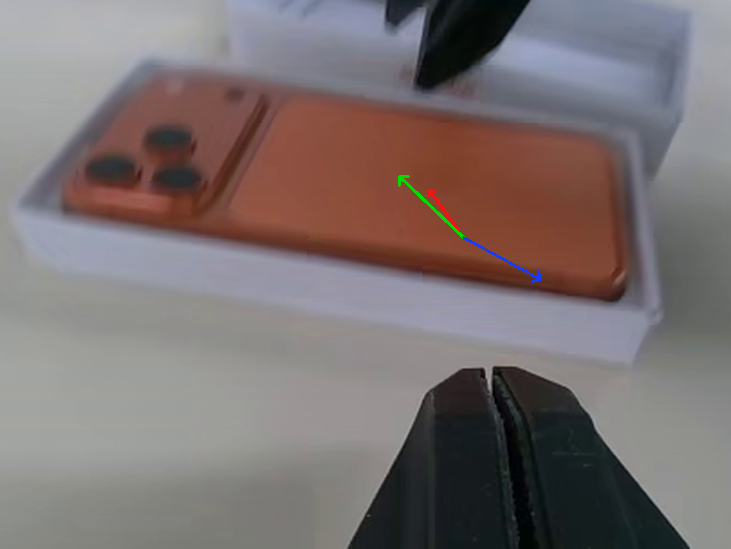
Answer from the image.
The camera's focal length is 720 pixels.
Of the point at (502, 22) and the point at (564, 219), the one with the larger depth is the point at (502, 22).
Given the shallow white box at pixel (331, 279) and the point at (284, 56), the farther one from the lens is the point at (284, 56).
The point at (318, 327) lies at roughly 0.19m from the camera.
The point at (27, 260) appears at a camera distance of 0.20m.
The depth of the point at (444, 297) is 0.18m.
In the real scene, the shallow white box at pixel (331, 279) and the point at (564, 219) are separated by 0.07m, point to point.
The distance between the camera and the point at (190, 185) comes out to 0.20m.
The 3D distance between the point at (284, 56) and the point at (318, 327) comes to 0.13m.
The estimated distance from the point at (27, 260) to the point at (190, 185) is 0.05m.
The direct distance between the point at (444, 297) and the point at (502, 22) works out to 0.10m.
